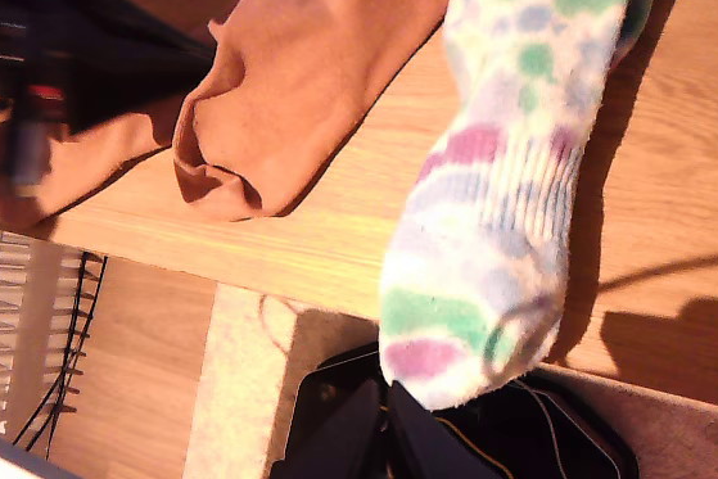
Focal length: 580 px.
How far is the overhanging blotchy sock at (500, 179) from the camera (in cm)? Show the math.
Physical size ≈ 5.7 cm
Edge pixels: (425, 163), (573, 196)
Apparent size = √((573 − 425)² + (196 − 163)²) = 152 px
Distance from the camera = focal length × physical size / apparent size = 580 × 5.7 / 152 = 21.8 cm
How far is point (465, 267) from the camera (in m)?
0.208
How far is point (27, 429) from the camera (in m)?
1.362
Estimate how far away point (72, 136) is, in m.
0.287
